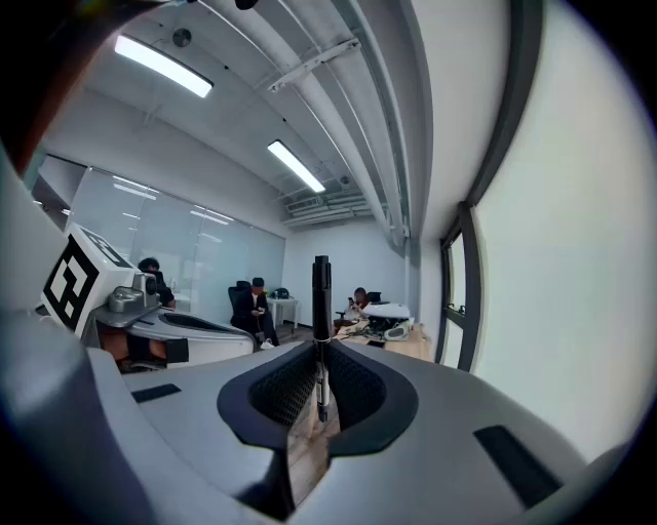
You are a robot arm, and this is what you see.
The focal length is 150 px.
Operator: Let me know the depth of the black marker. Tell me briefly.
Robot: Estimated at 10 cm.
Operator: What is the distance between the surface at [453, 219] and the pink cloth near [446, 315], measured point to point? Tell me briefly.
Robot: I can't spot any pink cloth.
